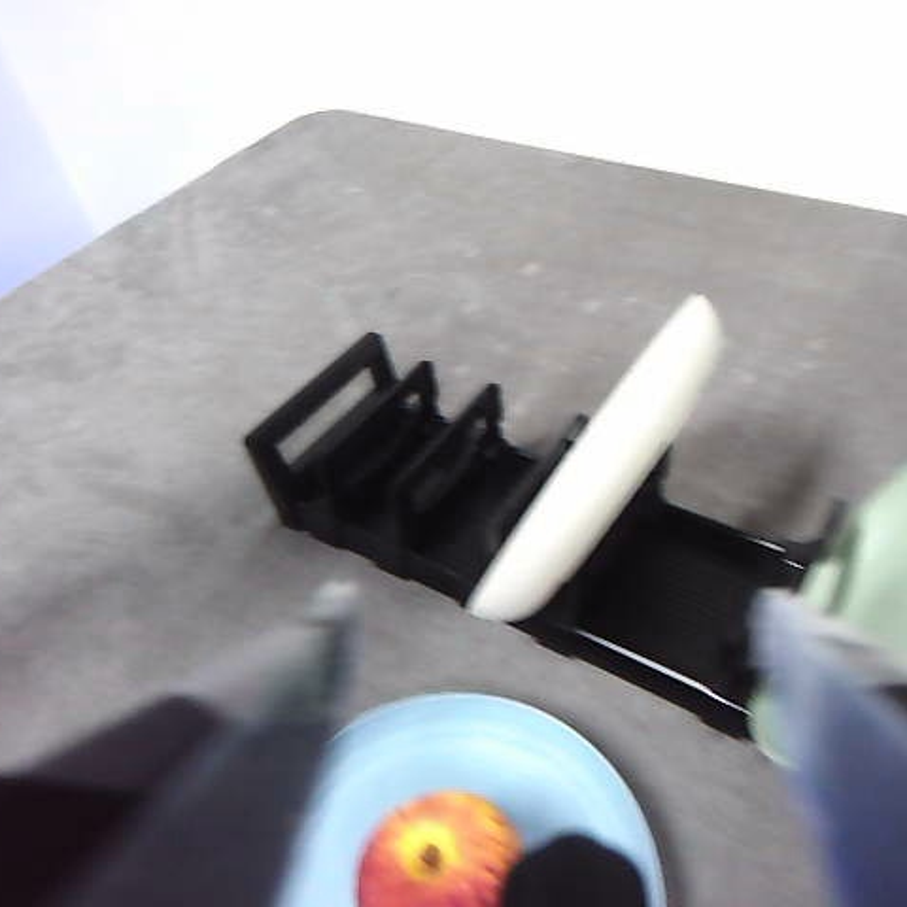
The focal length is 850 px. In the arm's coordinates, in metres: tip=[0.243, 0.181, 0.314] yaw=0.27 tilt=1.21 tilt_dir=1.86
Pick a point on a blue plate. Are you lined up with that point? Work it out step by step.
Blue plate: pixel (565, 785)
Where the gripper would land if lowered vertically: below the picture
Offset right in the picture ~ -0.008 m
Offset up in the picture ~ 0.118 m
Picture right, in the arm's axes = (cos(yaw), sin(yaw)) = (cos(0.27), sin(0.27)) = (0.964, 0.267)
Picture up, in the arm's axes = (-sin(yaw), cos(yaw)) = (-0.267, 0.964)
Move = offset right * picture right + offset up * picture up = -0.008 * (0.964, 0.267) + 0.118 * (-0.267, 0.964) = (-0.039, 0.112) m
New position = tip + move = (0.243, 0.181) + (-0.039, 0.112) = (0.204, 0.293) m
Distance to move = sqrt((-0.039)**2 + 0.112**2) = 0.119 m
Lined up (within 0.02 m)? 0.119 >= 0.02, so no
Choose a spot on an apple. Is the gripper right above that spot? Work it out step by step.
Apple: pixel (437, 851)
Where the gripper would land if lowered vertically: below the picture
Offset right in the picture ~ -0.057 m
Offset up in the picture ~ 0.065 m
Picture right, in the arm's axes = (cos(yaw), sin(yaw)) = (cos(0.27), sin(0.27)) = (0.964, 0.267)
Picture up, in the arm's axes = (-sin(yaw), cos(yaw)) = (-0.267, 0.964)
Move = offset right * picture right + offset up * picture up = -0.057 * (0.964, 0.267) + 0.065 * (-0.267, 0.964) = (-0.072, 0.047) m
New position = tip + move = (0.243, 0.181) + (-0.072, 0.047) = (0.171, 0.228) m
Distance to move = sqrt((-0.072)**2 + 0.047**2) = 0.086 m
Lined up (within 0.02 m)? 0.086 >= 0.02, so no
